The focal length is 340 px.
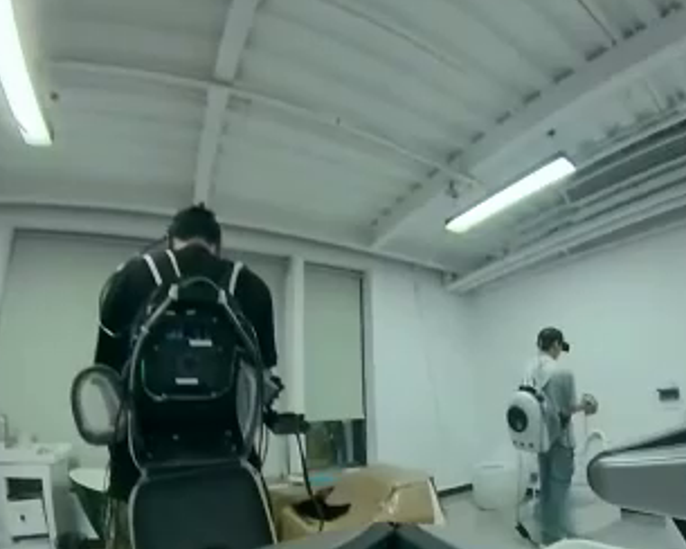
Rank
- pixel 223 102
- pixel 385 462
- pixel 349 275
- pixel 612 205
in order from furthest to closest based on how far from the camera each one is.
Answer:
1. pixel 349 275
2. pixel 385 462
3. pixel 612 205
4. pixel 223 102

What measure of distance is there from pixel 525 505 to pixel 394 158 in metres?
3.65

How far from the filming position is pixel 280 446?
3.02 meters

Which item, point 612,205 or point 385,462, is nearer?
point 612,205

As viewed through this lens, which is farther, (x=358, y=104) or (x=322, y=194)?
(x=322, y=194)

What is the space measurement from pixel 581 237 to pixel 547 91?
1577 millimetres

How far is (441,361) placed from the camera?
13.189ft

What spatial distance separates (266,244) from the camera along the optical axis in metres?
3.59

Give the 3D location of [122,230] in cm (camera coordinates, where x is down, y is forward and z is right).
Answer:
(-47.5, 302.4, -202.5)

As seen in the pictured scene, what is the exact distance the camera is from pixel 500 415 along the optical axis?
144.81 inches

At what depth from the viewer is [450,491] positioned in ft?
11.30

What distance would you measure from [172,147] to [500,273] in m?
3.48

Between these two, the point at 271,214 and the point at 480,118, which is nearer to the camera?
the point at 480,118

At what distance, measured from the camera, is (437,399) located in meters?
3.81

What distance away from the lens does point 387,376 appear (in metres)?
3.65

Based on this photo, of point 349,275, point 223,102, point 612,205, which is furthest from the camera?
point 349,275

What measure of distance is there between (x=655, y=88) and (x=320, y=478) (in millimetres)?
3764

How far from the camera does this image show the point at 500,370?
3.84 meters

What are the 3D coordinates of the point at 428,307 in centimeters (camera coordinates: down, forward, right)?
(39.0, 420.7, 106.9)

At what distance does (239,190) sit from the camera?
10.478 ft

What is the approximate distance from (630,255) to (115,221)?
16.091 ft

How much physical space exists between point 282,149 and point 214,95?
32.03 inches

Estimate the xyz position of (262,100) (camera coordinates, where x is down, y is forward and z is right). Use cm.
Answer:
(-100.2, 194.8, -46.8)
